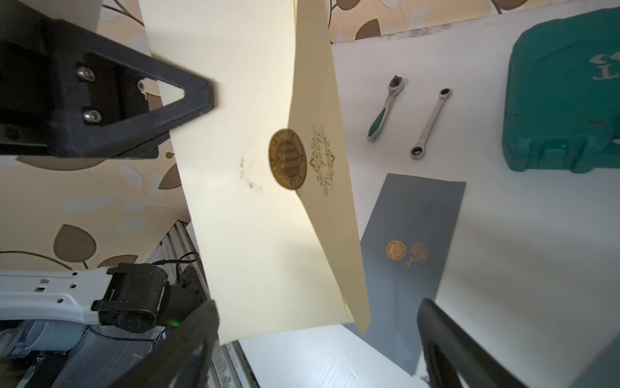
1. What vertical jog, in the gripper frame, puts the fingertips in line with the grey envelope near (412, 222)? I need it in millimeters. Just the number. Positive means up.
-82
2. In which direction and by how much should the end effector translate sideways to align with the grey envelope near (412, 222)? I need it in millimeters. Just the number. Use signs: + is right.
+131
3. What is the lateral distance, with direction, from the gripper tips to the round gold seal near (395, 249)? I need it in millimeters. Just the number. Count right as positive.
+106
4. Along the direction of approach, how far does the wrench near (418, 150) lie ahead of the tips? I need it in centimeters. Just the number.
27.4
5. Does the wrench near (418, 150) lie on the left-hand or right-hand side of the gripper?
right
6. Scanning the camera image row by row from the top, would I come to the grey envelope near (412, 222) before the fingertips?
yes
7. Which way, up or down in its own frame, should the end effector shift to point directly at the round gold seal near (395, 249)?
down
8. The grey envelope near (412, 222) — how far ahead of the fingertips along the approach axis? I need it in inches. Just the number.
7.3
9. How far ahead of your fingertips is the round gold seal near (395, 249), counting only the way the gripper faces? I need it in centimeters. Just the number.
16.6
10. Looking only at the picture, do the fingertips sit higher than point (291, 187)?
no
